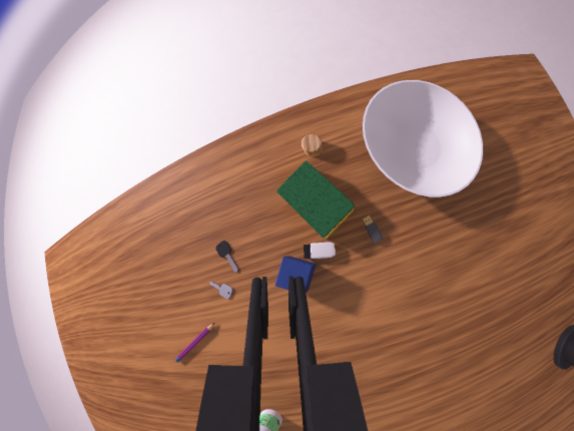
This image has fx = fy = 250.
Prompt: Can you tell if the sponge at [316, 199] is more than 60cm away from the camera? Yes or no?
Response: No

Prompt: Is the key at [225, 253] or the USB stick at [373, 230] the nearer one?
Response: The USB stick

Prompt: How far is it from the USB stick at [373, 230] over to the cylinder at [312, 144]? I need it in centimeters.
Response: 16.1cm

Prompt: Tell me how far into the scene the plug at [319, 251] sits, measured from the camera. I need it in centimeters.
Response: 37.3cm

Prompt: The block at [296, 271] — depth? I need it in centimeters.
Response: 34.8cm

